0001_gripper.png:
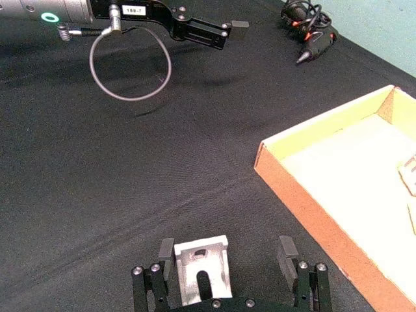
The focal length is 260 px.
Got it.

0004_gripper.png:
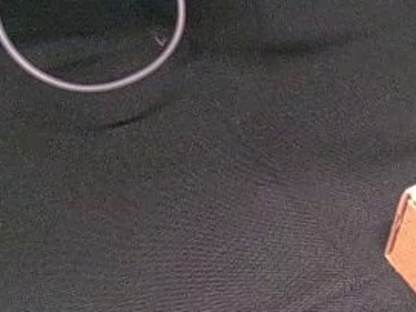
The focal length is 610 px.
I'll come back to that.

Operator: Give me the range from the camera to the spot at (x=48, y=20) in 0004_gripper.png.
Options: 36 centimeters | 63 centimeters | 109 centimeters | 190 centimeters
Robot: 36 centimeters
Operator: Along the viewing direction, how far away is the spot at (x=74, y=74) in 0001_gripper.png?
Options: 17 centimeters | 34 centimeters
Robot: 34 centimeters
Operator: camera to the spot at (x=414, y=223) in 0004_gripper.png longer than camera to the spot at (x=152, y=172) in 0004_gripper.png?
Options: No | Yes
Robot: No
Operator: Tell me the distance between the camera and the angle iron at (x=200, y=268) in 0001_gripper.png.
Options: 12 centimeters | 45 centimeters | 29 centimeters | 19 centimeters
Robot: 19 centimeters
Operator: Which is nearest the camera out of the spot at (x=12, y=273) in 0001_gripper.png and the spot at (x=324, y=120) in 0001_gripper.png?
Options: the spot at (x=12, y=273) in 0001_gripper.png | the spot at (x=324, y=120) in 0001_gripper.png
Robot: the spot at (x=12, y=273) in 0001_gripper.png
